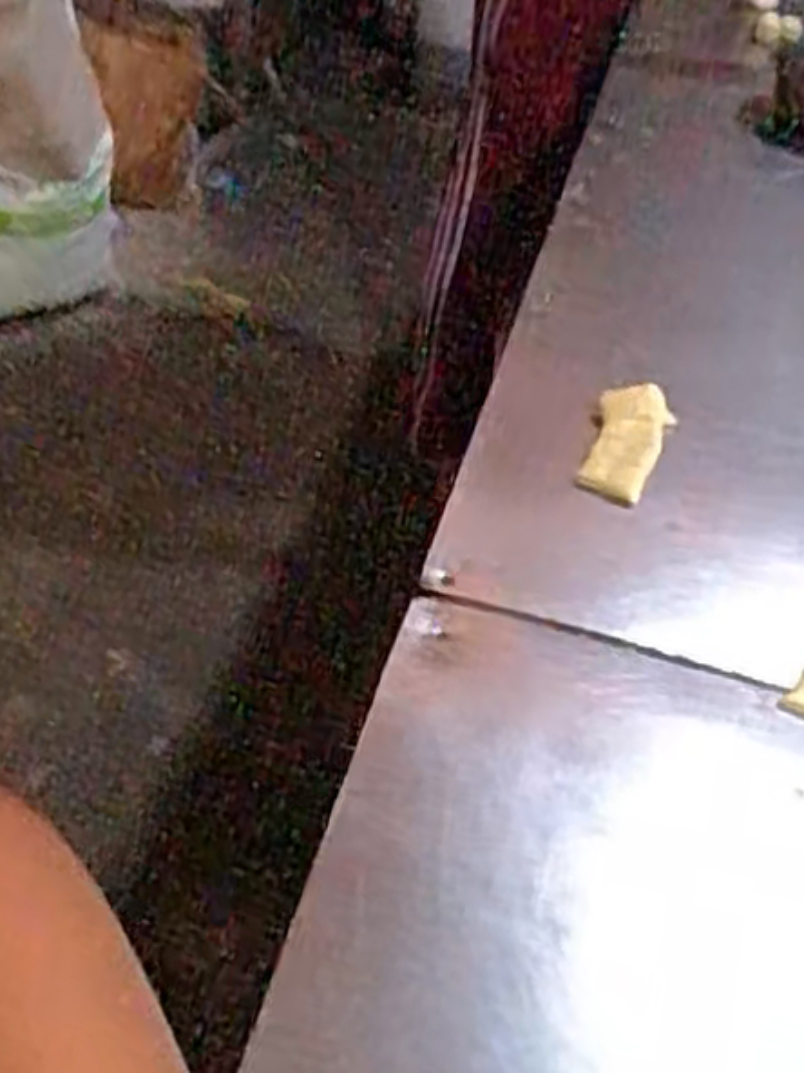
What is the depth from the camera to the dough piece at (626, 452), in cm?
96.0
